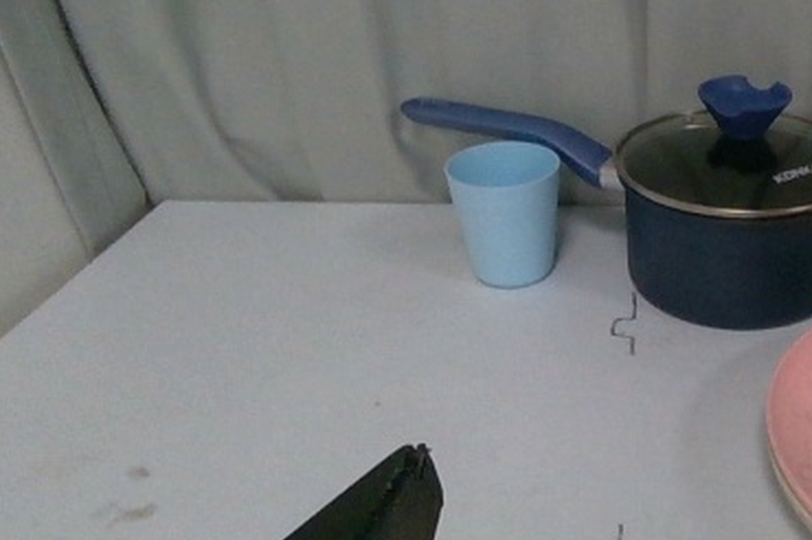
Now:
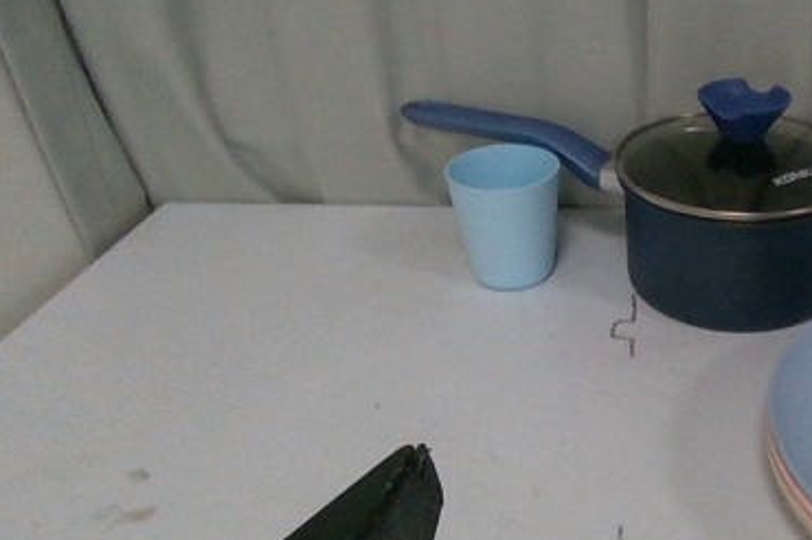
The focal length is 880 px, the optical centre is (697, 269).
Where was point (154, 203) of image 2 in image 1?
[154, 200]
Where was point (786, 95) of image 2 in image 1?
[787, 92]
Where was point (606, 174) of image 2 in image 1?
[607, 171]
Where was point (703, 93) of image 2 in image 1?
[703, 90]
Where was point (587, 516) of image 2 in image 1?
[587, 514]
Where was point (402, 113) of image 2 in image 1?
[402, 110]
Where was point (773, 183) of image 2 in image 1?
[774, 180]
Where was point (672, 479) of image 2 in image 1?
[673, 477]
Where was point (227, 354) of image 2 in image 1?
[226, 352]
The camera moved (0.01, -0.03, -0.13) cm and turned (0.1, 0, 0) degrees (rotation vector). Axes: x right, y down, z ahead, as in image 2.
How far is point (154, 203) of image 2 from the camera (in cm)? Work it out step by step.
In image 1: (154, 200)
Lens distortion: small
Corrected for the turn = (154, 200) rotated by (-0.1, 0, 0) degrees = (154, 202)
Disparity in y = 202 - 203 = -1 px, too small to triangulate
Depth ~ 70.3 cm
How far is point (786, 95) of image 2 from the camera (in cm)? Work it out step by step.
In image 1: (787, 92)
Lens distortion: small
Corrected for the turn = (787, 92) rotated by (-0.1, 0, 0) degrees = (787, 94)
Disparity in x = 787 - 786 = 1 px, too small to triangulate
Depth ~ 56.5 cm
